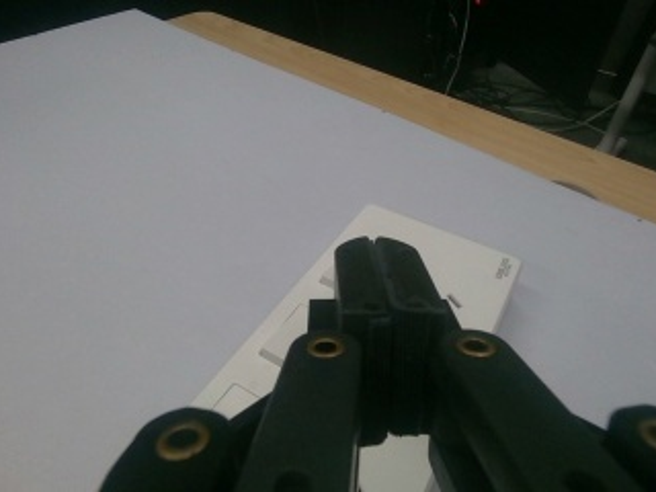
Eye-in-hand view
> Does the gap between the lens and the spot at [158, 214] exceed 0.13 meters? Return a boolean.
True
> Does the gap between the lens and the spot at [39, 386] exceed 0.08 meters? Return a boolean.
True
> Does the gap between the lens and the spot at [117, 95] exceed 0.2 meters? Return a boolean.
True
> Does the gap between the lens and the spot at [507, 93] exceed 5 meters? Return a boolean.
False
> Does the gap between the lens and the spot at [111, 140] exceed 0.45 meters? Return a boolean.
False
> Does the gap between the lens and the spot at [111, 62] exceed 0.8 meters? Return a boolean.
False
